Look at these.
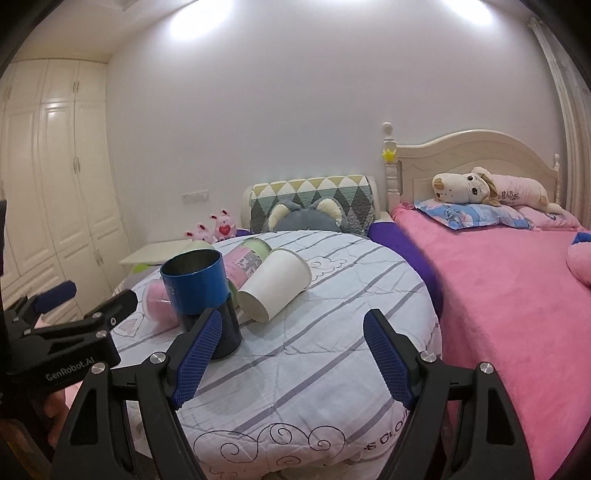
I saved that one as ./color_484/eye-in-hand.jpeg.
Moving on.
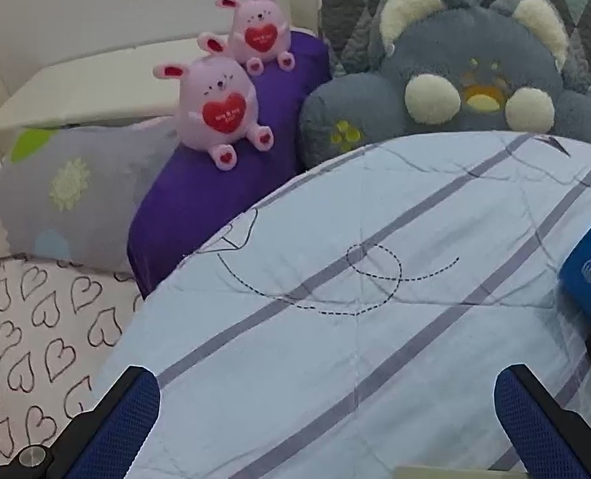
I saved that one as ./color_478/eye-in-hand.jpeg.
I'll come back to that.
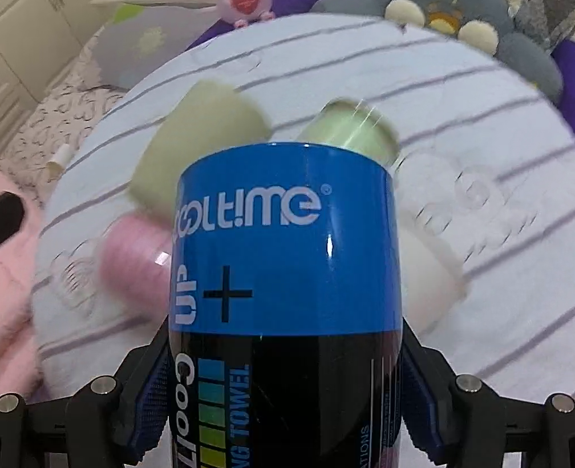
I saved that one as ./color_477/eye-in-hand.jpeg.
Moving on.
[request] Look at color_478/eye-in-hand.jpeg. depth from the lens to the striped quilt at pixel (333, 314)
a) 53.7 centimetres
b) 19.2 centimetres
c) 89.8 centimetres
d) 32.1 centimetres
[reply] b) 19.2 centimetres
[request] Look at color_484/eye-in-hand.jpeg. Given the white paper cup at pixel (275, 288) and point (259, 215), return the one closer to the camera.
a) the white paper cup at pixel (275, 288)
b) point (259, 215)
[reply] a) the white paper cup at pixel (275, 288)
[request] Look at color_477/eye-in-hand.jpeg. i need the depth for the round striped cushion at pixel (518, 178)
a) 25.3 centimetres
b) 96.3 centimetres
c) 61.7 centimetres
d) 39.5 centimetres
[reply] a) 25.3 centimetres
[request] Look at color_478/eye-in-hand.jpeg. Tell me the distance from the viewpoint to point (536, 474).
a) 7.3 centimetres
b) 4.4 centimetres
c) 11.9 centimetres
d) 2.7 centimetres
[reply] a) 7.3 centimetres
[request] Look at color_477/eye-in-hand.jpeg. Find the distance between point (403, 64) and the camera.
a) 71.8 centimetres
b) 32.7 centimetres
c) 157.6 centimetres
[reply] b) 32.7 centimetres
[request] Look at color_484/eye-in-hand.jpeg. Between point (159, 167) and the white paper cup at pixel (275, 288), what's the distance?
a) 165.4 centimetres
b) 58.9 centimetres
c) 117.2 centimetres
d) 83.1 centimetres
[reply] a) 165.4 centimetres
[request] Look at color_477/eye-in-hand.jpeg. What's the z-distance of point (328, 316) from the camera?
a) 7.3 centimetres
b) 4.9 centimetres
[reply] a) 7.3 centimetres
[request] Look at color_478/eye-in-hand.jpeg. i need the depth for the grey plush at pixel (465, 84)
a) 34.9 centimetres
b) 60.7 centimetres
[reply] b) 60.7 centimetres
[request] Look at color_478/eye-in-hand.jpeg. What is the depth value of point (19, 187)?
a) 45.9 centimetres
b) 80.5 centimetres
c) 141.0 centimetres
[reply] b) 80.5 centimetres
